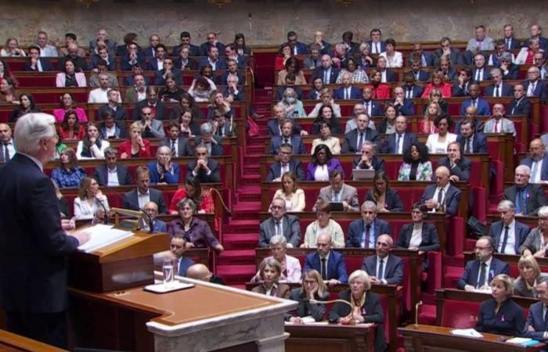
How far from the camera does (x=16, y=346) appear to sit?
3.45m

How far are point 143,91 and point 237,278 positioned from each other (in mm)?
4828

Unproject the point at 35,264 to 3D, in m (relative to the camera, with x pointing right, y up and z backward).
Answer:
(-0.54, -0.20, -4.08)

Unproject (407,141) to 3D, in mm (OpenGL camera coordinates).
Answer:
(938, 245, -12625)

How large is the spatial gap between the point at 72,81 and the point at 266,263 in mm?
7932

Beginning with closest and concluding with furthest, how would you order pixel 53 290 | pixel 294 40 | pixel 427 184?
pixel 53 290 → pixel 427 184 → pixel 294 40

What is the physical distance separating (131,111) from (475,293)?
6.96 meters

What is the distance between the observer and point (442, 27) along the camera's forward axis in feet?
66.8

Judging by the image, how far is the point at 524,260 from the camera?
857 centimetres

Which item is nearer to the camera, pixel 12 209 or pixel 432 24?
pixel 12 209

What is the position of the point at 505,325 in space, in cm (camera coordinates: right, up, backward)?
(103, -67, -803)

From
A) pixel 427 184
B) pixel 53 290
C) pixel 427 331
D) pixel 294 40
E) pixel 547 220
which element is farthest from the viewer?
pixel 294 40

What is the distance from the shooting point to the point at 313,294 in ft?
28.6

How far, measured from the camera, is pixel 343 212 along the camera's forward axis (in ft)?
35.2

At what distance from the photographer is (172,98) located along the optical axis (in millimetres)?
15086

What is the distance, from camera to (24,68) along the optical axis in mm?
17437

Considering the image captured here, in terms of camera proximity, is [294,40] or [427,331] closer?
[427,331]

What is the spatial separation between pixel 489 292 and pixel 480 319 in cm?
44

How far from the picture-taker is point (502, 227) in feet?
32.9

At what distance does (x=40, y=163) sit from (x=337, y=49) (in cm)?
1314

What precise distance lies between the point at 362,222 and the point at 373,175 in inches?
48.2

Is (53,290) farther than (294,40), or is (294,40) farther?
(294,40)

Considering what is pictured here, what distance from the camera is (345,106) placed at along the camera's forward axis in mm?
14711
